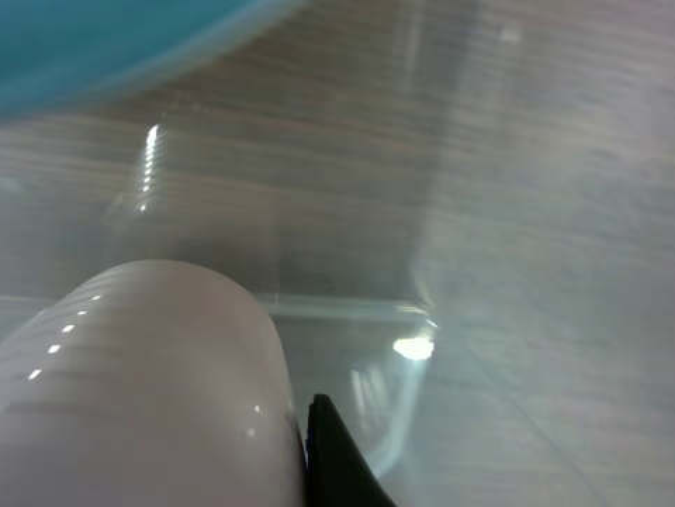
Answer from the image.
**Between the point at column 516, row 302 and the point at column 169, row 35, which is nearer the lens? Answer in a sentence.**
The point at column 169, row 35 is closer.

**What distance is there between the point at column 494, row 224 and the point at column 436, row 403? No need to be exact. Tell me briefly.**
About 7 cm.

**Less than 5 cm from the camera: is that where the point at column 518, row 90 is?**
no

**Farther one, the point at column 193, row 131 or the point at column 494, row 224? Tell me briefly.**
The point at column 494, row 224, I'd say.

